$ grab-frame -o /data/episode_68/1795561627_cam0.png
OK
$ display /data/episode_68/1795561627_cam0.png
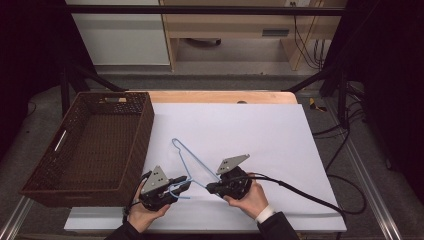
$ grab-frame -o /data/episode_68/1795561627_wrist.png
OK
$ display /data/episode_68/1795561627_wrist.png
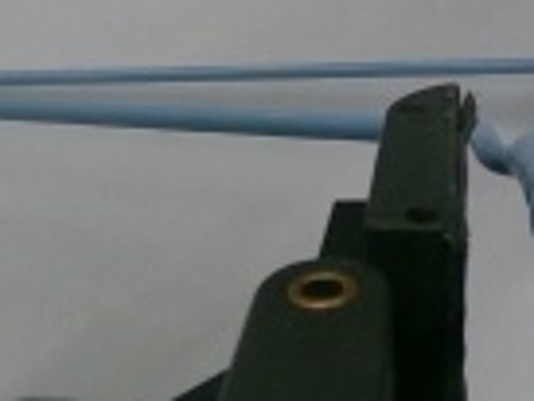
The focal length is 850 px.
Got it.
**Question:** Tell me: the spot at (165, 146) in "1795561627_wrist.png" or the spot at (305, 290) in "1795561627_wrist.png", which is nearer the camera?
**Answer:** The spot at (305, 290) in "1795561627_wrist.png".

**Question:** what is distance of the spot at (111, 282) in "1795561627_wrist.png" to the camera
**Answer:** Approximately 20.0 centimetres.

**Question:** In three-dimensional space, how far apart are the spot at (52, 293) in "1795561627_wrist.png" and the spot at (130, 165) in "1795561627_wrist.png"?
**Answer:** Approximately 3.8 centimetres.

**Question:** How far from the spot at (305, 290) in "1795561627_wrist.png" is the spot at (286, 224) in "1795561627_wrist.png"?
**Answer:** Approximately 13.0 centimetres.

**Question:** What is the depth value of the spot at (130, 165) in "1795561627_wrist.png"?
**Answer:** Approximately 22.0 centimetres.

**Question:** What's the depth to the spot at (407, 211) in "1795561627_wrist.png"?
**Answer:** Approximately 8.0 centimetres.

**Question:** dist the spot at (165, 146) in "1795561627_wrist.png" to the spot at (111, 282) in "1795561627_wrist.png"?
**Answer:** Approximately 4.0 centimetres.

